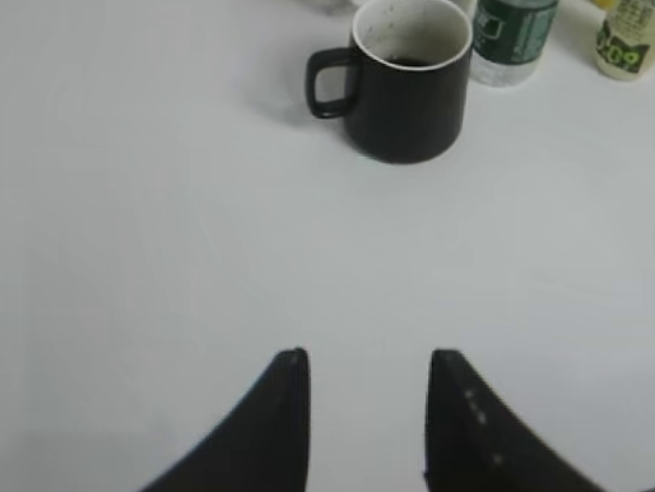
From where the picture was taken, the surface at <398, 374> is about 361 millimetres away.
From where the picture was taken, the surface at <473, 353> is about 368 millimetres away.
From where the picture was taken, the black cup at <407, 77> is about 390 millimetres away.
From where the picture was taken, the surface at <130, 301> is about 389 millimetres away.
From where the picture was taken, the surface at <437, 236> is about 415 millimetres away.
